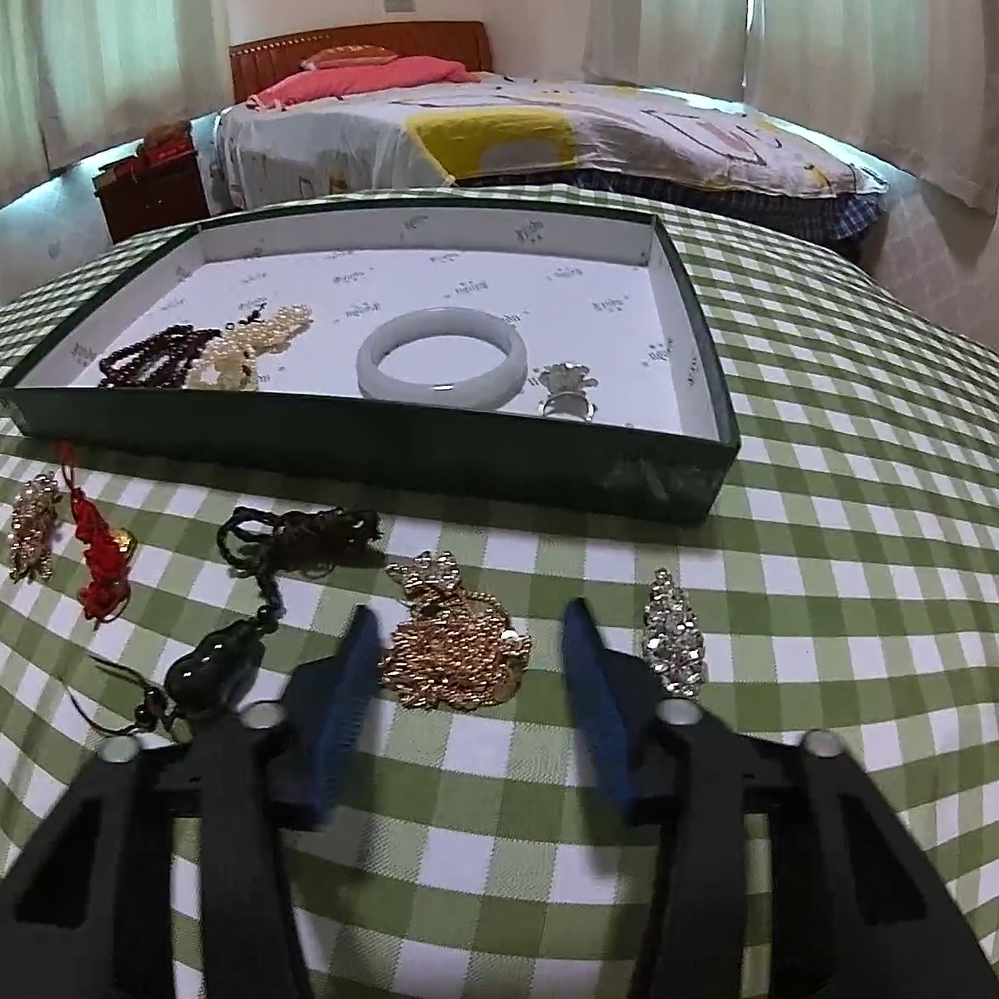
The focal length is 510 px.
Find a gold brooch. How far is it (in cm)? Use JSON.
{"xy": [462, 655], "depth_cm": 12.0}
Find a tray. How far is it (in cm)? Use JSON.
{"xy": [594, 287], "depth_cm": 25.5}
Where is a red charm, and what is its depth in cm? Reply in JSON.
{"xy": [104, 596], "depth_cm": 13.0}
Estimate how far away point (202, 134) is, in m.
1.62
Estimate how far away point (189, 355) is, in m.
0.22
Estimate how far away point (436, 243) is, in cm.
29.6
